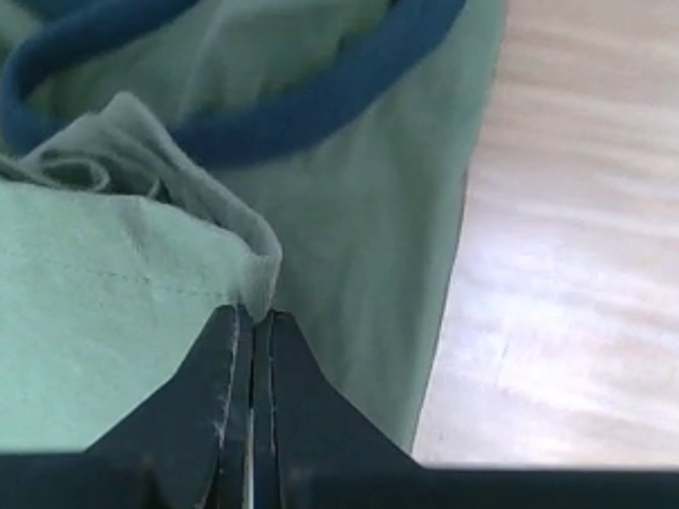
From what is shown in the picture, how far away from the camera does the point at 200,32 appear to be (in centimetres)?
23.6

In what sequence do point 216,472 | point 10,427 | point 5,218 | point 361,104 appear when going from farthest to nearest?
point 361,104, point 10,427, point 5,218, point 216,472

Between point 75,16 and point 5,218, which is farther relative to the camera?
point 75,16

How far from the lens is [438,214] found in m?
0.242

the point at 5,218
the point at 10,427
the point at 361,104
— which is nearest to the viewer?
the point at 5,218

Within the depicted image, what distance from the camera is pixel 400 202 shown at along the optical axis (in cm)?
24.2

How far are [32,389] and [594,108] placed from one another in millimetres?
154

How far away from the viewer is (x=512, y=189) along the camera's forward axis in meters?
0.243

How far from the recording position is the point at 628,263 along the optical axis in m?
0.240

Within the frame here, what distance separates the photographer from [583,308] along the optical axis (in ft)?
0.810

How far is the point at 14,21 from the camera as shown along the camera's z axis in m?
0.253

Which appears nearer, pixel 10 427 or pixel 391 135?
pixel 10 427

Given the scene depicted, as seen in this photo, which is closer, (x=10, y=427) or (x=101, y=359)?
(x=101, y=359)

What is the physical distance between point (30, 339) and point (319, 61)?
0.101m

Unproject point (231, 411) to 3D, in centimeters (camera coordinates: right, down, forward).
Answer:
(-1.2, 1.7, 9.7)

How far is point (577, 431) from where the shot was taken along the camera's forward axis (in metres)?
0.259

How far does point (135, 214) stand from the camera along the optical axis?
155 mm

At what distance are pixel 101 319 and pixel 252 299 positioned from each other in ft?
0.118

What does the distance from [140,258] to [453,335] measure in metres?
0.126

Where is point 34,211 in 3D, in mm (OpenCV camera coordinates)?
(-56, -8, 158)

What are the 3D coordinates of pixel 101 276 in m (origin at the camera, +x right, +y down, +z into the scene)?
(-0.045, 0.004, 0.162)

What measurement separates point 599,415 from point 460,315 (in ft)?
0.156

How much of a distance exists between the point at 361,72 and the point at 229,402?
0.138 meters
